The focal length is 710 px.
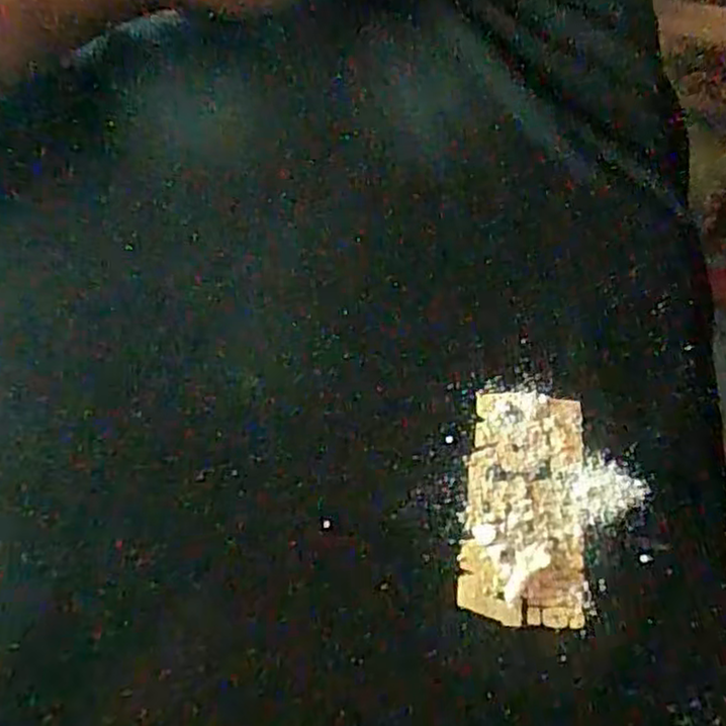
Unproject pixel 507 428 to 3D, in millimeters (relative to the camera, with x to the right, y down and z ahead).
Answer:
(54, 24, 264)

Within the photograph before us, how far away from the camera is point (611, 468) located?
0.819ft

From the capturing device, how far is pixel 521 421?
0.265 m

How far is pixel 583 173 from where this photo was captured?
535 millimetres

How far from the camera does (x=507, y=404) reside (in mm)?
268

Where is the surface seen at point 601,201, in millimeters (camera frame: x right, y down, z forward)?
(195, -130, 551)

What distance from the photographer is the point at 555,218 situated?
0.562 m

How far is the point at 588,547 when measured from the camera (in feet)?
0.785

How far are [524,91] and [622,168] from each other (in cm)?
11.6

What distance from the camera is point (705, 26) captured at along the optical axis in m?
0.468

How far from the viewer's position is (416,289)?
601mm

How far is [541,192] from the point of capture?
1.792ft

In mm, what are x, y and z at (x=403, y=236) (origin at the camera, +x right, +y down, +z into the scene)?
(35, -104, 580)
